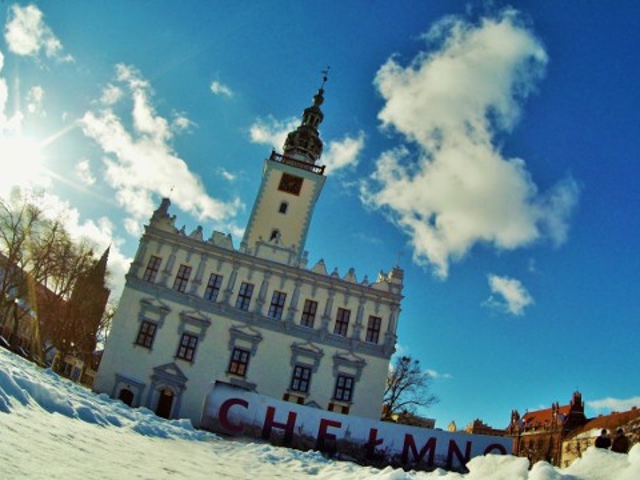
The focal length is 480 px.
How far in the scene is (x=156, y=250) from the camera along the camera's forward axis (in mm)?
32222

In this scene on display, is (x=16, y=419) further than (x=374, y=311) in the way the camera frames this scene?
No

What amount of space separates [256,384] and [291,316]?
464 cm

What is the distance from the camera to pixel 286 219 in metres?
37.0

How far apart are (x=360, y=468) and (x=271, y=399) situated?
43.6ft

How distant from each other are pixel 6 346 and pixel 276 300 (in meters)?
14.9

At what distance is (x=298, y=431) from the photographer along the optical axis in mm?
21906

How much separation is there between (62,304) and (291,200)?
77.9 feet

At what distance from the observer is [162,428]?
12560mm

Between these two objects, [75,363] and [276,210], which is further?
[75,363]

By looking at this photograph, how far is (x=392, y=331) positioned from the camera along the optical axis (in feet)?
104

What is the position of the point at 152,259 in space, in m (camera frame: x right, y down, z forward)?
(-10.77, 1.25, 31.97)

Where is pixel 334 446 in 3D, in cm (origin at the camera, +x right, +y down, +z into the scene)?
(64, 918, 2158)

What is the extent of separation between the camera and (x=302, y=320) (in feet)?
103

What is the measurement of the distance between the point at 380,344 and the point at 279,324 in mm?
6635

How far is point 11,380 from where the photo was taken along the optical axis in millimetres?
6554

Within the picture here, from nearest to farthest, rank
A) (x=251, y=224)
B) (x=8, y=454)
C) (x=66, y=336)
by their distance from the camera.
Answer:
(x=8, y=454) < (x=251, y=224) < (x=66, y=336)

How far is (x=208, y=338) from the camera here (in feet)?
99.2

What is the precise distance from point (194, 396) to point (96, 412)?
68.9ft

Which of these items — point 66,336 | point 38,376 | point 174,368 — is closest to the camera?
point 38,376

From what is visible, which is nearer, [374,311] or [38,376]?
[38,376]

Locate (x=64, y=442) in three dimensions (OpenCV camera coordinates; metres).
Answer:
(-2.80, 2.22, 5.50)

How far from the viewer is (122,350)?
29.5 metres
